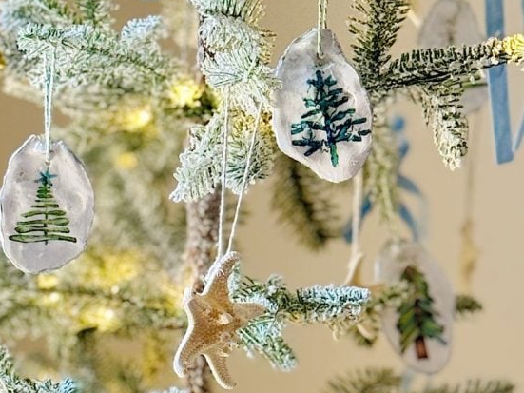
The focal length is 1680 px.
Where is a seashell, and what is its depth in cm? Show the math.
Pixel: (322, 108)
Edges: (305, 34), (338, 182)
Size in pixels = sqrt((338 - 305)**2 + (182 - 34)**2) = 152 px
True size ~ 8.0 cm
Distance = focal length * true size / size in pixels = 1680 * 8.0 / 152 = 88.4 cm
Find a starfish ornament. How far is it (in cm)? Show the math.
Pixel: (213, 323)
Edges: (186, 375), (230, 253)
Size in pixels = sqrt((230 - 186)**2 + (375 - 253)**2) = 130 px
True size ~ 7.0 cm
Distance = focal length * true size / size in pixels = 1680 * 7.0 / 130 = 90.5 cm
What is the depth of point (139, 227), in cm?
141.0
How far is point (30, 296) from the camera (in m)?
1.20
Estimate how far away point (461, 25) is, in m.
1.17
